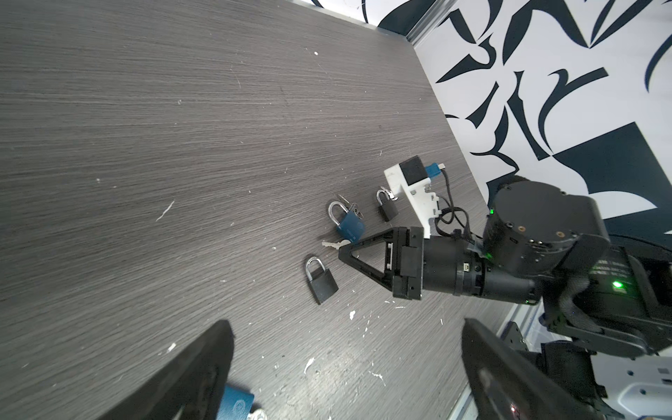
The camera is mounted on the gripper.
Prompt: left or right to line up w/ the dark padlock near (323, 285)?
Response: Left

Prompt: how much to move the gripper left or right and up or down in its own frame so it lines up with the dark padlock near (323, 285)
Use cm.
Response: Left 2.3 cm / down 12.9 cm

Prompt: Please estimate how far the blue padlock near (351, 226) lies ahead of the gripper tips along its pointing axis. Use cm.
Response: 22.7 cm

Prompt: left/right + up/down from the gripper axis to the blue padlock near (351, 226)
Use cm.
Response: Right 1.4 cm / down 9.6 cm

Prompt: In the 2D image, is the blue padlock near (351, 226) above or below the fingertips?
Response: Above

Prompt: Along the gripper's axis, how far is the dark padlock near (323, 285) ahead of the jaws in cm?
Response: 15.5 cm

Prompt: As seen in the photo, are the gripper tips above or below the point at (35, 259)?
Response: Below

